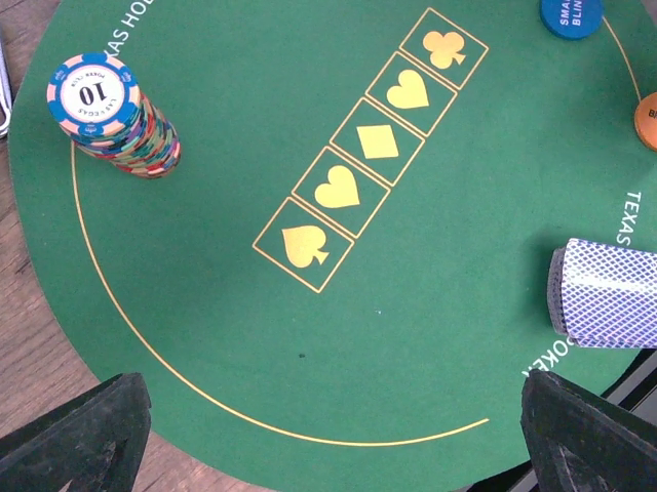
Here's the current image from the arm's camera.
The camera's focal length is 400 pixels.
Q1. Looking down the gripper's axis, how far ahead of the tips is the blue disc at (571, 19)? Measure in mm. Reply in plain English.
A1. The blue disc at (571, 19) is 280 millimetres ahead.

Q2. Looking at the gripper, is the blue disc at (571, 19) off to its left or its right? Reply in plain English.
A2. Pretty sure it's right.

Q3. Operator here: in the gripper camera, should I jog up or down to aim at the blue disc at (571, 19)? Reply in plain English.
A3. Move the hand up.

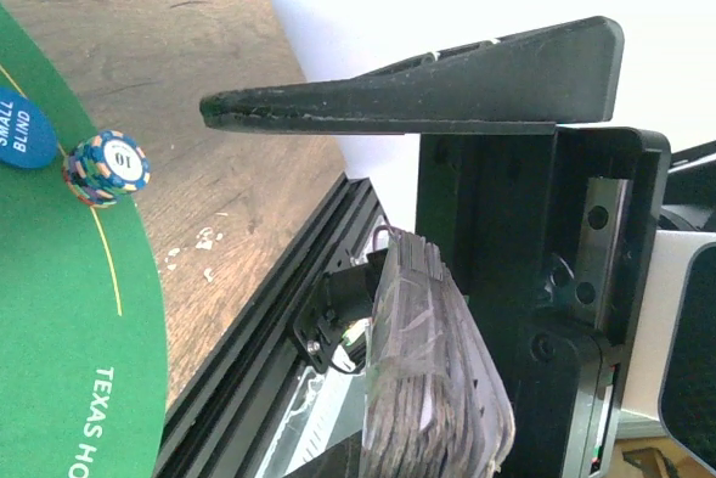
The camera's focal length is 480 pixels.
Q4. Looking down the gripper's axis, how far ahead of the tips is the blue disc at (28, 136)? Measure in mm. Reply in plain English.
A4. The blue disc at (28, 136) is 226 millimetres ahead.

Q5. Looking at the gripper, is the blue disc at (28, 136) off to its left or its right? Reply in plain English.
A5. Pretty sure it's left.

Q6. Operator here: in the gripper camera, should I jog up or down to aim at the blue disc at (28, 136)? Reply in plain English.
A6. Move the hand up.

